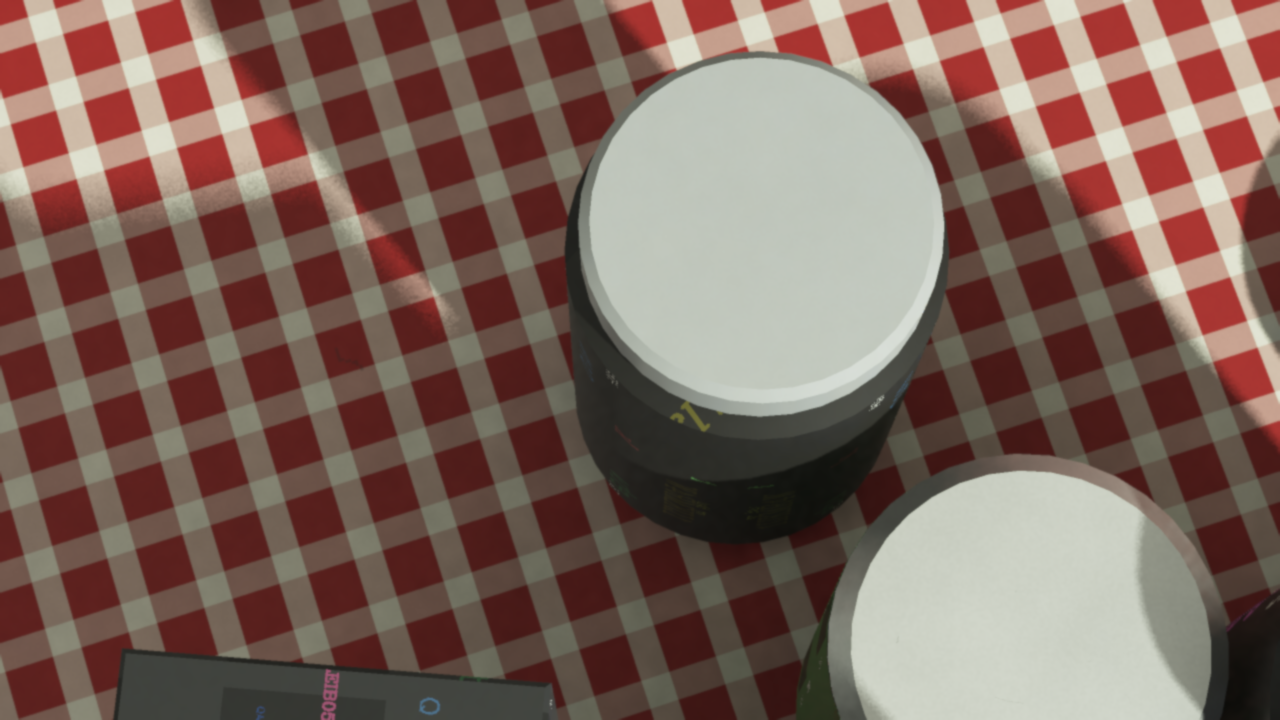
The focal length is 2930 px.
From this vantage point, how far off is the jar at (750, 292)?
521 millimetres
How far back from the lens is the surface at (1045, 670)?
536 millimetres
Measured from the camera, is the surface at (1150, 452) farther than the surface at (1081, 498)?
yep
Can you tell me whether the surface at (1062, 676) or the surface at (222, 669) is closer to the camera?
the surface at (222, 669)
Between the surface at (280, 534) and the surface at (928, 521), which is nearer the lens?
the surface at (928, 521)
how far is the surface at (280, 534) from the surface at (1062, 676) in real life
197 millimetres
